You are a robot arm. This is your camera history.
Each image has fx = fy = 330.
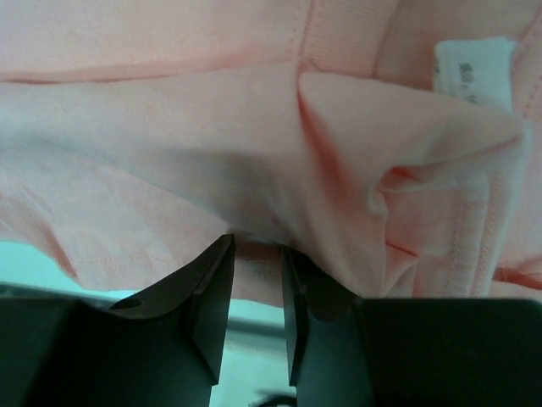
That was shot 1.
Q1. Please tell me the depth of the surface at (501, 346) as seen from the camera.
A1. 0.031 m.

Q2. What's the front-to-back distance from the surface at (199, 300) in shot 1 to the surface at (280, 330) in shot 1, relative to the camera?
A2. 0.102 m.

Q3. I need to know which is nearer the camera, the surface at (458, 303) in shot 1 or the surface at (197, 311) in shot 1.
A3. The surface at (458, 303) in shot 1.

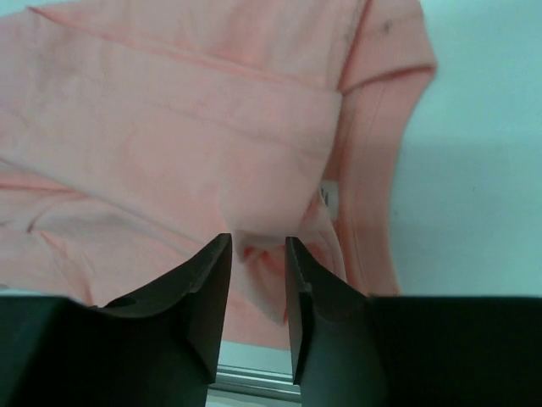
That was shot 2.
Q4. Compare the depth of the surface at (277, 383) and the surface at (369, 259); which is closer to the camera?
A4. The surface at (369, 259).

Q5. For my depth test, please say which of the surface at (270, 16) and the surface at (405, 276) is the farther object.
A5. The surface at (405, 276).

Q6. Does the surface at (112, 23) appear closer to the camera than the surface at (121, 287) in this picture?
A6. Yes.

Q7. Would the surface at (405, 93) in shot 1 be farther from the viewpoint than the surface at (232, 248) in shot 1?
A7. No.

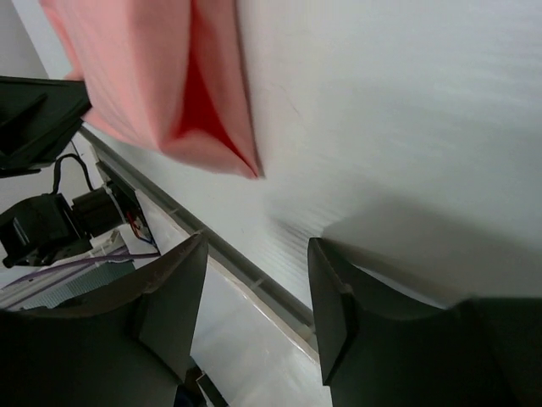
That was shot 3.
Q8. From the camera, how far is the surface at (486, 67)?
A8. 0.069 m.

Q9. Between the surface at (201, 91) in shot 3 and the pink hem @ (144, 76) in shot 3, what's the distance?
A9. 0.027 m.

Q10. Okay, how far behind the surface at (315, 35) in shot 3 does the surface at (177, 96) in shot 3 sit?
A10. 0.038 m.

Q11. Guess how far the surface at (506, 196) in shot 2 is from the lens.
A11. 0.172 m.

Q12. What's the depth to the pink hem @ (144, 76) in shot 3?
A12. 0.131 m.

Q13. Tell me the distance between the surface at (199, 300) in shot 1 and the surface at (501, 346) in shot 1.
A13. 0.063 m.

